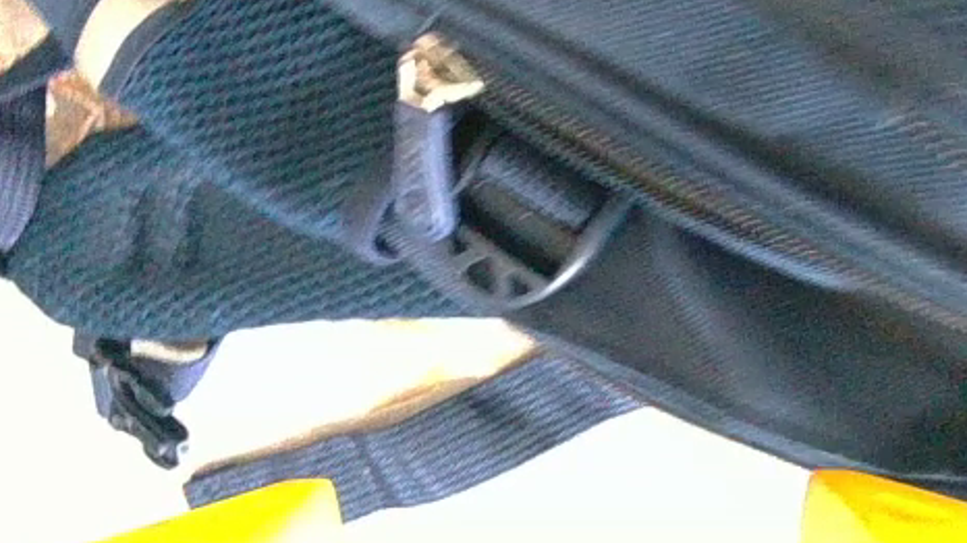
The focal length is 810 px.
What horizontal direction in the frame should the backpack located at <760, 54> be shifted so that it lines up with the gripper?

Left.

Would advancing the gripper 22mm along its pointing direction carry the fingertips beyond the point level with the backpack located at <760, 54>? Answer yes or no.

No.

